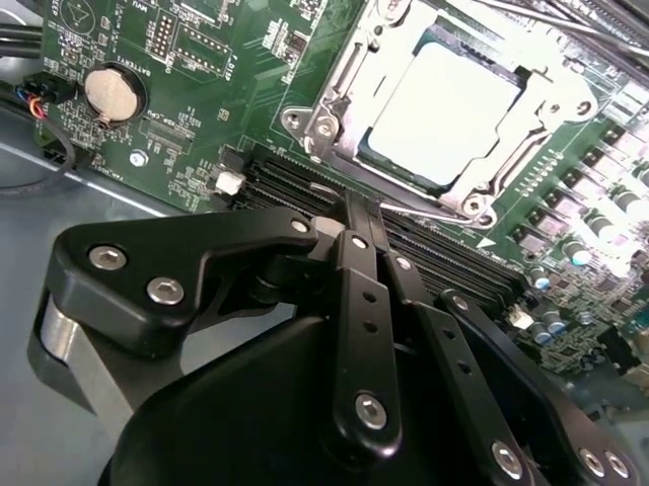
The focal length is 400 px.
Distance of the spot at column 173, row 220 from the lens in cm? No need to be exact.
About 9 cm.
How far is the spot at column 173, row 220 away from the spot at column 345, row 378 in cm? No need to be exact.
Close to 5 cm.
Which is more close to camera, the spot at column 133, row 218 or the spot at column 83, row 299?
The spot at column 83, row 299 sits closer.
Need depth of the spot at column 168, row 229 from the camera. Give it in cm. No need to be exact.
Estimated at 9 cm.
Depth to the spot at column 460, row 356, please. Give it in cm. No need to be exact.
9 cm or so.
